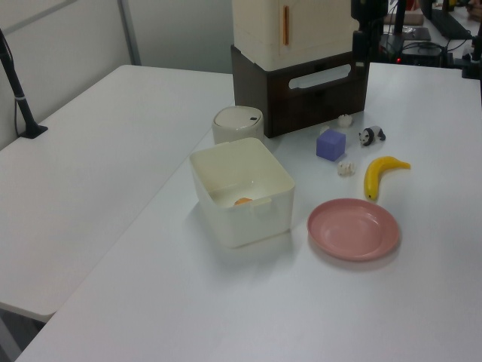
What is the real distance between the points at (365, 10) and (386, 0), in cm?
4.6
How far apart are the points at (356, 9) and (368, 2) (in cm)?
2.9
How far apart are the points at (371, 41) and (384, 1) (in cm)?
8.0
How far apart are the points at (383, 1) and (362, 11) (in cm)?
4.4
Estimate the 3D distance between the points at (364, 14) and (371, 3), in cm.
2.5
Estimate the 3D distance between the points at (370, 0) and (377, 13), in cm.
3.3
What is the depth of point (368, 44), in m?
0.956
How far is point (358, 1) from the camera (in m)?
0.916
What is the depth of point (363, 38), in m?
0.921
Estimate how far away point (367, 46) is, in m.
0.957
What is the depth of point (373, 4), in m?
0.908
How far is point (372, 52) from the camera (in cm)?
104.6
